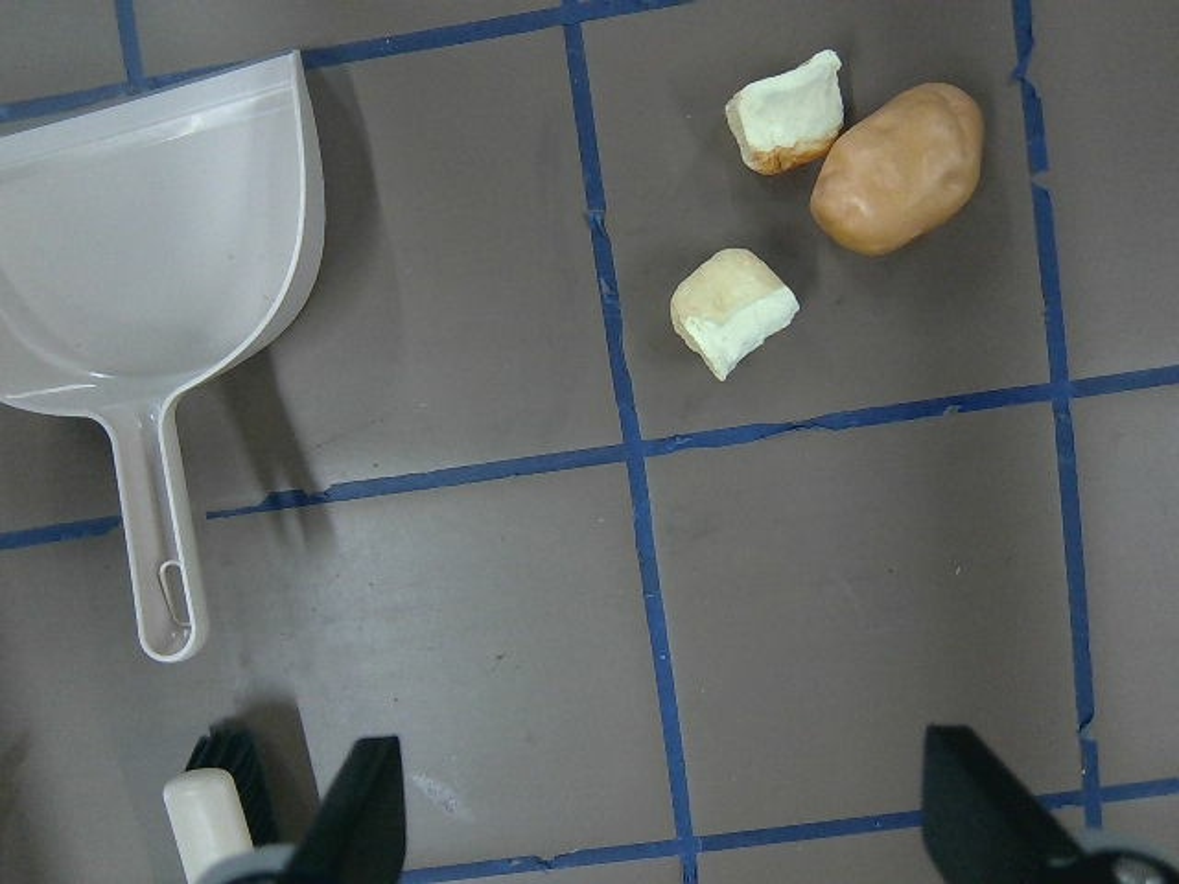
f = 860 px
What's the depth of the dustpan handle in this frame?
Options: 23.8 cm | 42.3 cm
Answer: 42.3 cm
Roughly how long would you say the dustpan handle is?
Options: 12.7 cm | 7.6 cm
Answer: 12.7 cm
